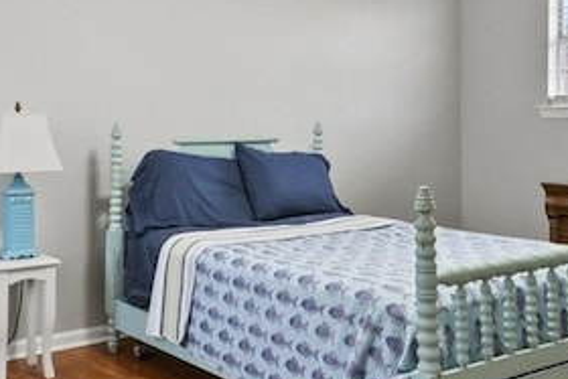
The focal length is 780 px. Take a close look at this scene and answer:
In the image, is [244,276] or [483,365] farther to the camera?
[244,276]

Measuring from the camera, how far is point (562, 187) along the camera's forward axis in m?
4.57

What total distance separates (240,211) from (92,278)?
32.8 inches

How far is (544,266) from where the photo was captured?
2.58 meters

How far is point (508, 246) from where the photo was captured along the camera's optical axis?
10.8 ft

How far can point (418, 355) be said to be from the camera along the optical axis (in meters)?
2.28

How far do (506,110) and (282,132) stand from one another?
1731 mm

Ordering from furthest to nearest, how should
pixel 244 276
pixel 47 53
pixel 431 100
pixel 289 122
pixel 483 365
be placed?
pixel 431 100
pixel 289 122
pixel 47 53
pixel 244 276
pixel 483 365

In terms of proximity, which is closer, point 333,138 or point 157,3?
point 157,3

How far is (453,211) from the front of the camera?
5.73 m

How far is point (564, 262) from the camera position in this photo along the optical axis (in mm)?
2637

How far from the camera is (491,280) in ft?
8.77

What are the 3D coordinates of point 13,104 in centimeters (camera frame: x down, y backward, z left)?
(-40, -360, 128)

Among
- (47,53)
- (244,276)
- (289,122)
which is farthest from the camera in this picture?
(289,122)

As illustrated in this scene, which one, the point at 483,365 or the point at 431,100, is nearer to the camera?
the point at 483,365

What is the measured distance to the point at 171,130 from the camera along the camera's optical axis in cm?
417

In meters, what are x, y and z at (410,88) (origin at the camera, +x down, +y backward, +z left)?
(-0.71, -5.40, -0.87)

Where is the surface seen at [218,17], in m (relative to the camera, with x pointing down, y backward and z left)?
(-0.98, -4.32, 0.37)

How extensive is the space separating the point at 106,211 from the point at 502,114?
2918mm

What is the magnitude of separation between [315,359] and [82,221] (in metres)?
1.73

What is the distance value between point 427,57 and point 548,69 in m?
0.81

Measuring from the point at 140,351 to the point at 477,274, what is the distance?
6.30 ft

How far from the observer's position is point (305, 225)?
3.77 metres
